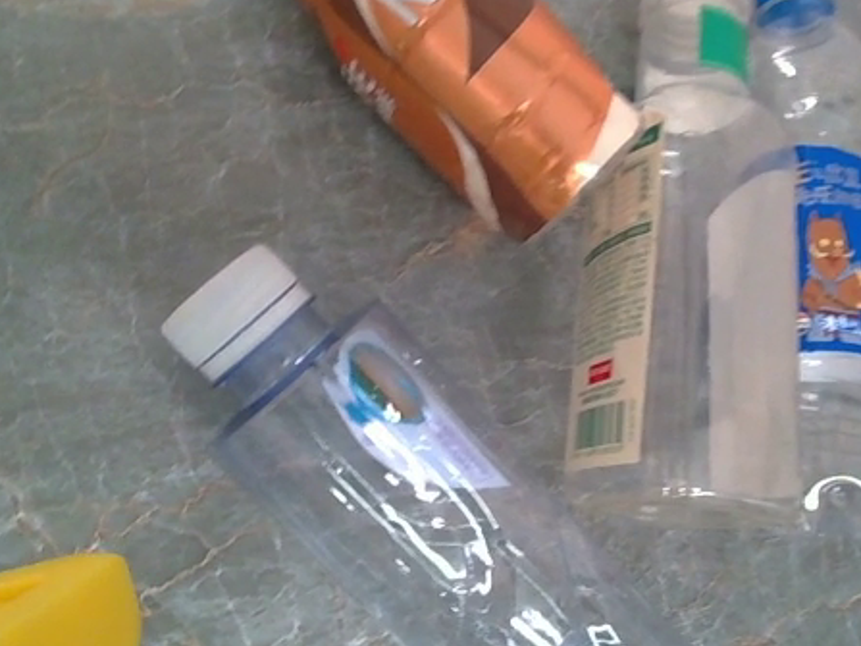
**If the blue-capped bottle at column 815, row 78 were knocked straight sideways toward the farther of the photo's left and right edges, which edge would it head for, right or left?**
left

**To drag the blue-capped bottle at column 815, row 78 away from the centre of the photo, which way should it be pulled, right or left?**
right

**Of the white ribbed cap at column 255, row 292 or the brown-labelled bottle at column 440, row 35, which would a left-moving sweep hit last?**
the white ribbed cap

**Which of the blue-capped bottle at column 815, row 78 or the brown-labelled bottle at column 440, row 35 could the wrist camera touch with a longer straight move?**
the blue-capped bottle

